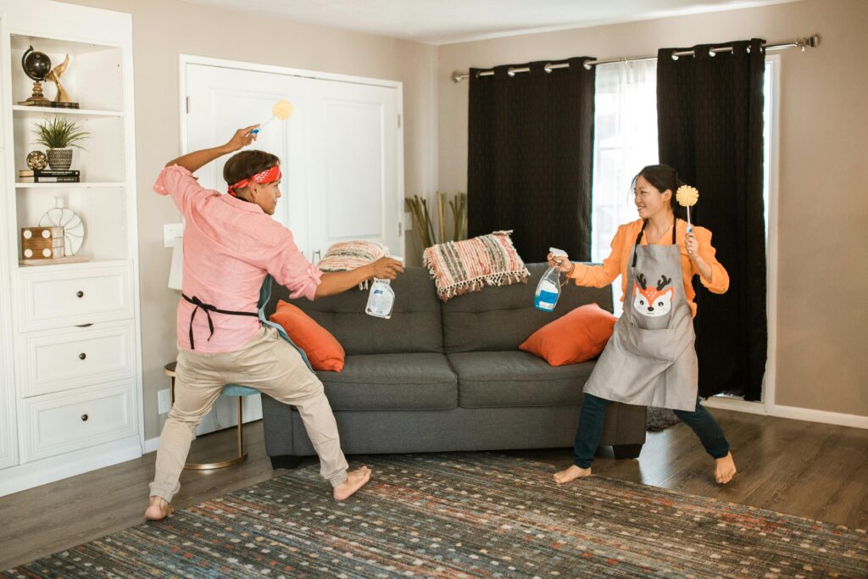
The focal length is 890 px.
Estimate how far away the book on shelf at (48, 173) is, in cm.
393.2
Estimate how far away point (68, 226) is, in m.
4.223
